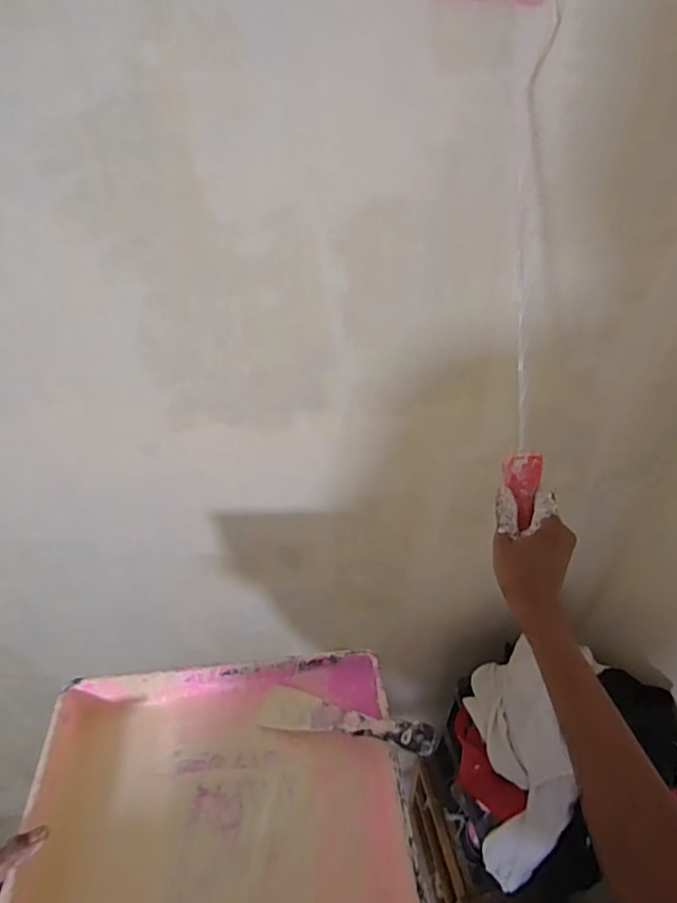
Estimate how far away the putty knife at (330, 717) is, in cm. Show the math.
Edge pixels: (261, 706), (436, 737)
Physical size across the view ≈ 19.5 cm
Size in pixels = √((436 - 261)² + (737 - 706)²) = 178 px
Focal length ≈ 520 px
Distance = focal length · physical size / size in pixels = 520 · 19.5 / 178 = 57.0 cm
